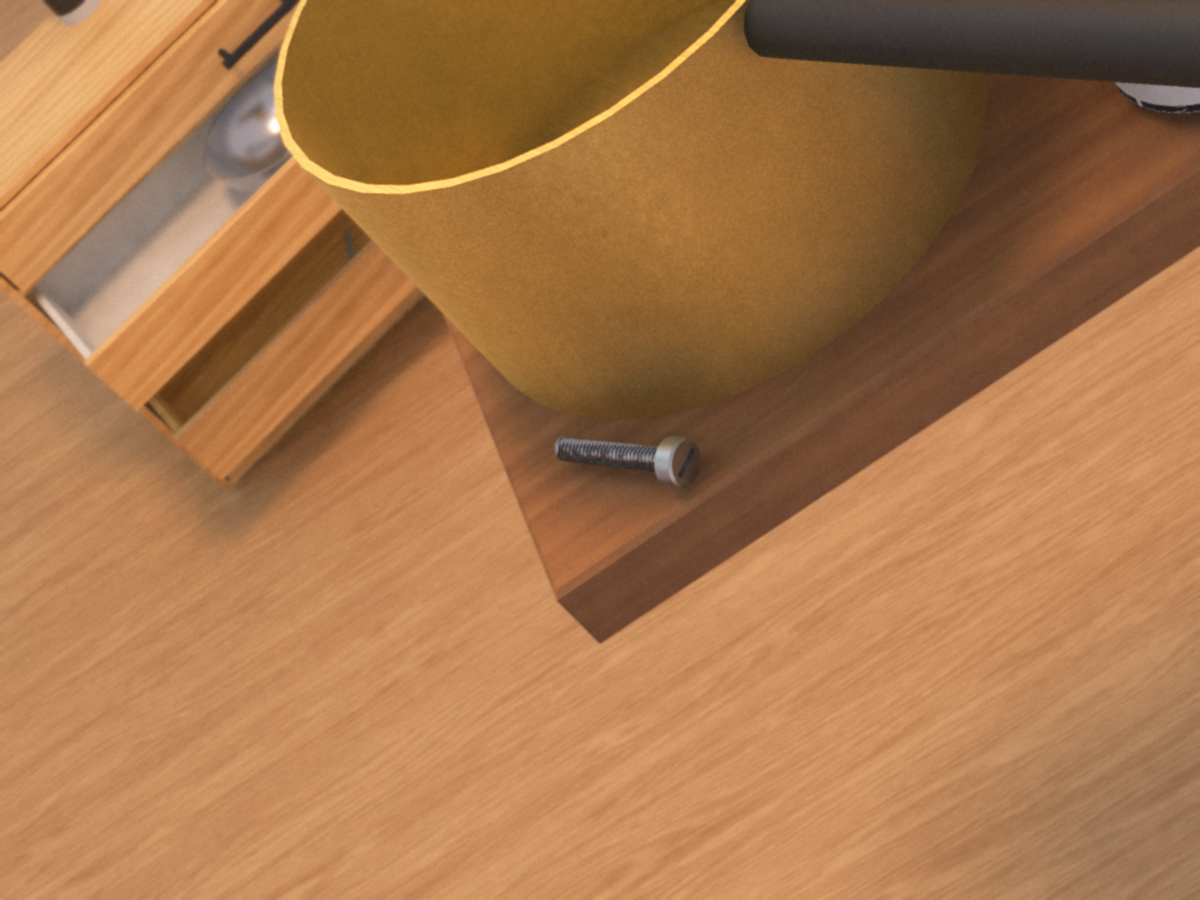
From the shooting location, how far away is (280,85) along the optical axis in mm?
661

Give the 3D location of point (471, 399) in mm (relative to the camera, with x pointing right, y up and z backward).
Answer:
(-140, 55, -2270)

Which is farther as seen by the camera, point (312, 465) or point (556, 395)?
point (312, 465)

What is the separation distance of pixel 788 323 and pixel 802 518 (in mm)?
1301

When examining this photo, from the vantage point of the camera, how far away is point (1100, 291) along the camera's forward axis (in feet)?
2.020

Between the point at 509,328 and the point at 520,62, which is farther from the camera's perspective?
the point at 520,62

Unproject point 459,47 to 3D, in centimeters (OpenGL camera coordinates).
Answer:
(-5.0, 14.3, -73.7)

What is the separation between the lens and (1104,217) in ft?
1.979

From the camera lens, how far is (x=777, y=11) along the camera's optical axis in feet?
1.786

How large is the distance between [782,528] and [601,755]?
0.875 feet

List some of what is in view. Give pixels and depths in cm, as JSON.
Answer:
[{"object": "bolt", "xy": [661, 460], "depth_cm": 61.9}]

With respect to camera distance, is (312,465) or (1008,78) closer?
(1008,78)

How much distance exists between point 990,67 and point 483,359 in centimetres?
27.5

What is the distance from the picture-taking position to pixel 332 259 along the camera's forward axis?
2.388 metres

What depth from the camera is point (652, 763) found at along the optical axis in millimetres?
1835

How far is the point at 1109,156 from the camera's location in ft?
2.023

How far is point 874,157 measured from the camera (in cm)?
60.6

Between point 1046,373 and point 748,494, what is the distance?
1288mm
